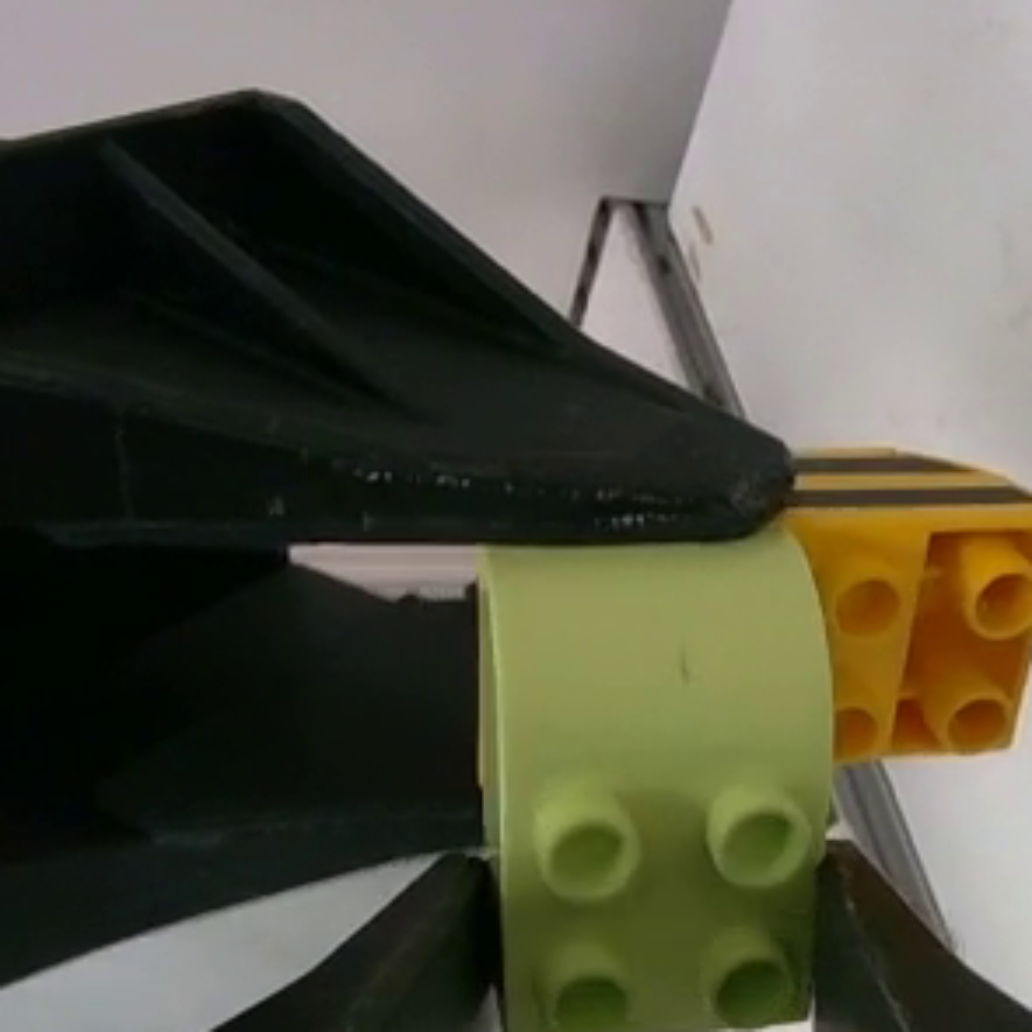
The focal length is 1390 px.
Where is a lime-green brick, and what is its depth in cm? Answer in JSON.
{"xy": [655, 676], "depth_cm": 12.8}
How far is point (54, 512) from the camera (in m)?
0.120
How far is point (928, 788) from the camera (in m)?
0.475
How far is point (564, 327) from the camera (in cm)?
15.1
